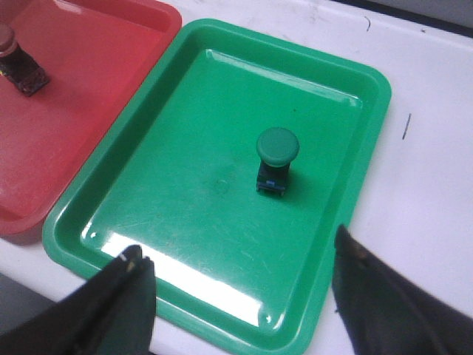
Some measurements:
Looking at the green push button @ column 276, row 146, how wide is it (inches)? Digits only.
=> 1.5
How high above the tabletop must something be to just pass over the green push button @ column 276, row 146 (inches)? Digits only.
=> 3.0
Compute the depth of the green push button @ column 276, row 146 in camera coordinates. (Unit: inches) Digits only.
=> 12.5
